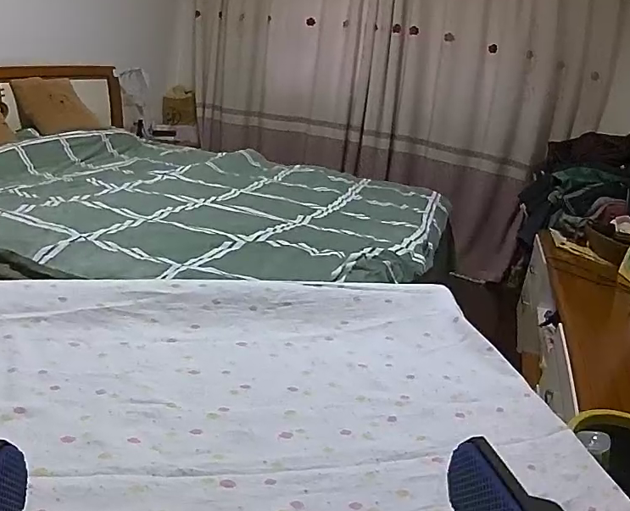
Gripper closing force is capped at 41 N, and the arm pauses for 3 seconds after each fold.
(1) Compute the depth of the white cloth @ (220, 424) in camera coordinates.
Solution: The camera is separated from the white cloth @ (220, 424) by 0.39 metres.
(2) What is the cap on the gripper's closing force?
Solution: The gripper's closing force is capped at 41 N.
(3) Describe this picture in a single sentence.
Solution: A bedroom with a patterned bed by closed curtains, a spotted cloth spread in the foreground, and a wooden-topped cabinet piled with clothes on the right.
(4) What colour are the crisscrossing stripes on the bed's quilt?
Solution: White
